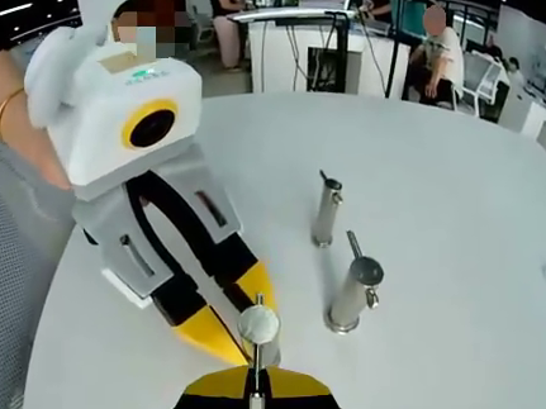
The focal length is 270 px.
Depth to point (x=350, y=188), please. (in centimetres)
28.6 centimetres.

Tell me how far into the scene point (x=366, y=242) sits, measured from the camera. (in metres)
0.231 metres.

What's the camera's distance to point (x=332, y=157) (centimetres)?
33.0 centimetres.

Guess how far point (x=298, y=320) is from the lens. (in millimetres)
177 millimetres.

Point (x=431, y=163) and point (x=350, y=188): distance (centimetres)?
16.1 centimetres.

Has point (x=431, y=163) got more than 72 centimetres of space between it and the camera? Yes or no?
No.

